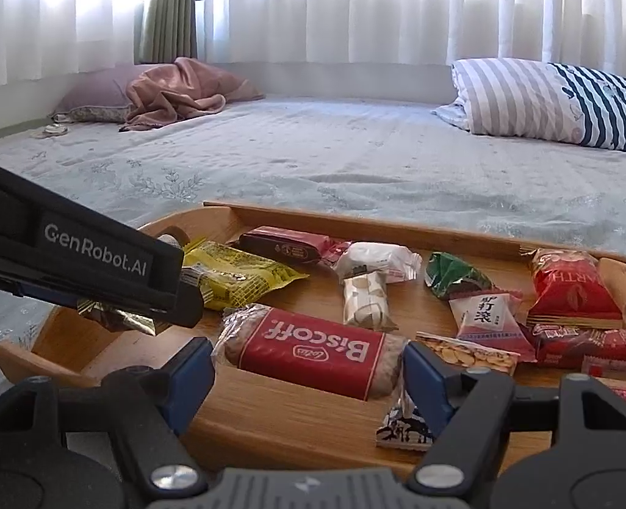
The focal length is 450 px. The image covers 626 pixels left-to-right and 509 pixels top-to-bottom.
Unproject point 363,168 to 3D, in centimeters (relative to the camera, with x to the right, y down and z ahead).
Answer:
(7.1, -12.2, 63.6)

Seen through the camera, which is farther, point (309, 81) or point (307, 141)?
point (309, 81)

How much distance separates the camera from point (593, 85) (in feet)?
3.492

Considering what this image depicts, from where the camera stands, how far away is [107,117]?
3.618ft

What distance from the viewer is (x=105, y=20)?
1.236 m

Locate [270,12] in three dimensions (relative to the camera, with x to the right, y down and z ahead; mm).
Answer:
(-160, -910, 1543)

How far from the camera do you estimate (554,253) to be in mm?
279

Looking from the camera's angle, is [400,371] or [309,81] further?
[309,81]

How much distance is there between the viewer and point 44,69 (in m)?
1.068

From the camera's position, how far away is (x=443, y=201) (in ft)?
1.544

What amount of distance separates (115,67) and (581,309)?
142.6 centimetres

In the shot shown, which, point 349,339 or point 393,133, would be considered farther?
point 393,133

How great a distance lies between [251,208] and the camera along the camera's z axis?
39.5 centimetres

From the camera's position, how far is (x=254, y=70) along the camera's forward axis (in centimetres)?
166.0

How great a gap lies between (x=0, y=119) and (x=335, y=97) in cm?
115.3

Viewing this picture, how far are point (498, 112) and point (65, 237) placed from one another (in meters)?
1.099

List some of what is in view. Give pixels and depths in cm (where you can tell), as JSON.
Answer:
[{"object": "red Biscoff packet", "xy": [314, 351], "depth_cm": 14.4}, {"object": "small black-and-white wrapper", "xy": [402, 427], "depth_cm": 17.5}, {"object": "gold packet", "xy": [115, 319]}]

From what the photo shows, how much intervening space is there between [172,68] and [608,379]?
143.0 cm
